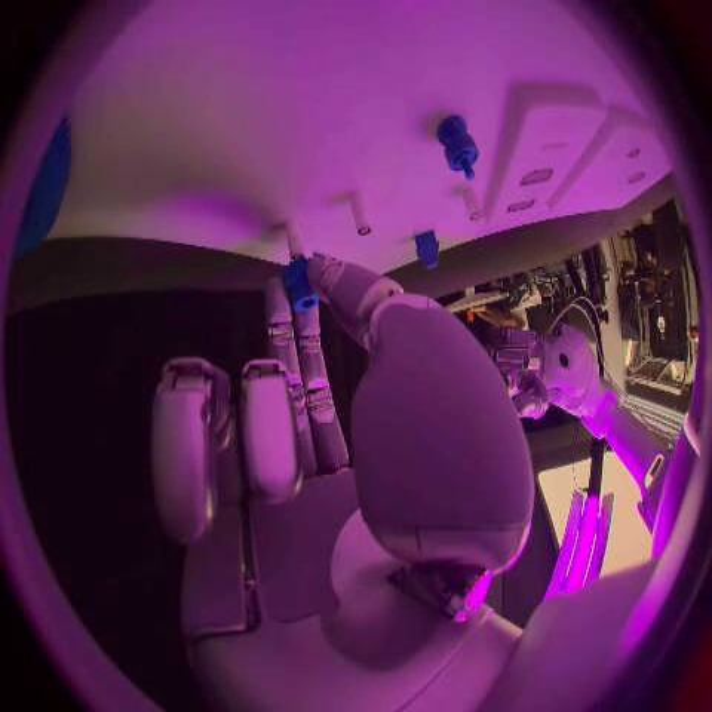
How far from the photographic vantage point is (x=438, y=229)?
0.151 metres

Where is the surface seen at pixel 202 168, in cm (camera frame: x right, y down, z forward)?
(-5.4, -5.5, 4.8)

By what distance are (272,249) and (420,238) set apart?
0.398 ft

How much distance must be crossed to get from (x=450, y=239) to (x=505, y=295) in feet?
4.552

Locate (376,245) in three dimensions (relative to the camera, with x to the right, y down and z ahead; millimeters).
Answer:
(22, -76, 159)

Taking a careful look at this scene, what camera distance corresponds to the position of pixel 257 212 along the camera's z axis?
8.4cm

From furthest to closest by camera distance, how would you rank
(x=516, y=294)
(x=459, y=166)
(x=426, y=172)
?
(x=516, y=294) > (x=426, y=172) > (x=459, y=166)

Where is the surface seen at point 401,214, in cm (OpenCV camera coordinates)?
(3.5, -7.8, 12.2)

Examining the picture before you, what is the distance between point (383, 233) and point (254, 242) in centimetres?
9.4

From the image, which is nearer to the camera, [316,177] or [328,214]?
[316,177]

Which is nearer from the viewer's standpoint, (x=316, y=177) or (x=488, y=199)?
(x=316, y=177)

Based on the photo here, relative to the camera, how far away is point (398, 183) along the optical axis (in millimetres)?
91

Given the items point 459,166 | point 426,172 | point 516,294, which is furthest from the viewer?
point 516,294

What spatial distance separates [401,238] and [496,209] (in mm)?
81

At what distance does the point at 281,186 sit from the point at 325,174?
20mm

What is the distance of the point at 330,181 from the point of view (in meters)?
0.081

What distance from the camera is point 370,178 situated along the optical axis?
8.5cm

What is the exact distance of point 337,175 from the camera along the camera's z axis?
78mm

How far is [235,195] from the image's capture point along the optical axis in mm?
68

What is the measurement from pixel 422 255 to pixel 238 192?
144mm

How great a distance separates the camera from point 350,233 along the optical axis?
13.1 centimetres

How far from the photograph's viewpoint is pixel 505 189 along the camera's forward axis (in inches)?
3.44
